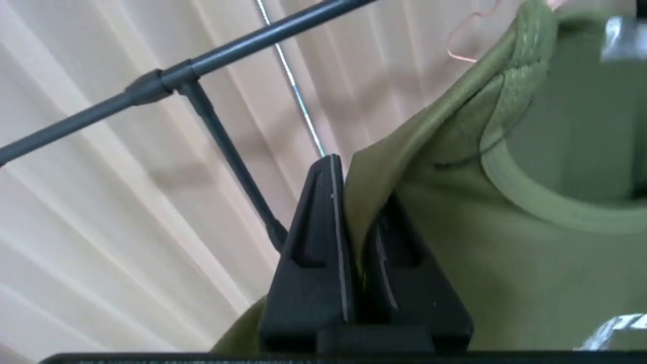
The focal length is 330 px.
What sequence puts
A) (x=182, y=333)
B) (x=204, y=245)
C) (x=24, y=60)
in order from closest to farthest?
(x=24, y=60)
(x=204, y=245)
(x=182, y=333)

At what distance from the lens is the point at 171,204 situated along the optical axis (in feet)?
2.576

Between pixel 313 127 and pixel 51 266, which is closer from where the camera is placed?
pixel 313 127

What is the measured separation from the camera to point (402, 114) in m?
0.753

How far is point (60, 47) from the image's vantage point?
591mm

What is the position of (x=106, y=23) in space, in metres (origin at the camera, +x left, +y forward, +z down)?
(0.383, 0.594, -0.280)

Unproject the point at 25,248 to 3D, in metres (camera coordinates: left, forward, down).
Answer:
(0.771, 0.860, 0.187)

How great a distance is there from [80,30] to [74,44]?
0.028m

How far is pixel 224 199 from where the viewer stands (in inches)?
33.53

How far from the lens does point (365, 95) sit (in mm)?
714

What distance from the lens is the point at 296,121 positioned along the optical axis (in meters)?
0.724

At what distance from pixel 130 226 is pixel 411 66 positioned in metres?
0.794

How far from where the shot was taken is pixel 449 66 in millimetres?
707

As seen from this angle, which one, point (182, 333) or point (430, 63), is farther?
point (182, 333)

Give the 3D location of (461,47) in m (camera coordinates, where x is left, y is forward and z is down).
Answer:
(-0.301, 0.686, -0.275)

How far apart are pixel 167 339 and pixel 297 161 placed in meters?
0.827

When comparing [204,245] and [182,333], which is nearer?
[204,245]

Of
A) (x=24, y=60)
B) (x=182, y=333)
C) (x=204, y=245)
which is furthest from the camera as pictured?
(x=182, y=333)

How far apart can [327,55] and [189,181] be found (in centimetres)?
43.4

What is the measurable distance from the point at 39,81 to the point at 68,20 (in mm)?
150

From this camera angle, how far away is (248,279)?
98.9 centimetres

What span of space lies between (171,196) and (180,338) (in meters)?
0.627

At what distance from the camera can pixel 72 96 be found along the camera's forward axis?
635 millimetres
